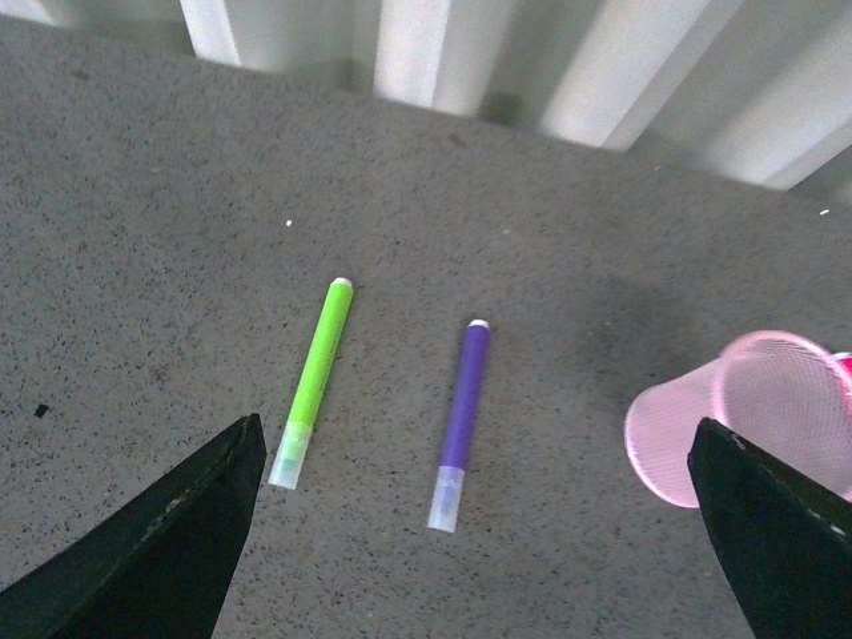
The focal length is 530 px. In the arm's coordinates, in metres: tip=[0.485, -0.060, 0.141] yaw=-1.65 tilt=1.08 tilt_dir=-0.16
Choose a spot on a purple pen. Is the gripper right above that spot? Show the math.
Purple pen: at (471, 369)
Spot straight below the gripper: (370, 576)
Offset right in the image ~ 0.054 m
Offset up in the image ~ 0.119 m
Image right, in the arm's axes = (cos(yaw), sin(yaw)) = (cos(-1.65), sin(-1.65)) = (-0.079, -0.997)
Image up, in the arm's axes = (-sin(yaw), cos(yaw)) = (0.997, -0.079)
Move = offset right * image right + offset up * image up = 0.054 * (-0.079, -0.997) + 0.119 * (0.997, -0.079) = (0.114, -0.063) m
Goal = tip + move = (0.485, -0.060) + (0.114, -0.063) = (0.599, -0.123) m
Distance to move = sqrt(0.114**2 + (-0.063)**2) = 0.130 m
Lined up (within 0.02 m)? 0.130 >= 0.02, so no
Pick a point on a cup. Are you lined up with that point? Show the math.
Cup: at (774, 386)
Spot straight below the gripper: (370, 576)
Offset right in the image ~ 0.220 m
Offset up in the image ~ 0.097 m
Image right, in the arm's axes = (cos(yaw), sin(yaw)) = (cos(-1.65), sin(-1.65)) = (-0.079, -0.997)
Image up, in the arm's axes = (-sin(yaw), cos(yaw)) = (0.997, -0.079)
Move = offset right * image right + offset up * image up = 0.220 * (-0.079, -0.997) + 0.097 * (0.997, -0.079) = (0.079, -0.227) m
Goal = tip + move = (0.485, -0.060) + (0.079, -0.227) = (0.564, -0.287) m
Distance to move = sqrt(0.079**2 + (-0.227)**2) = 0.240 m
Lined up (within 0.02 m)? 0.240 >= 0.02, so no
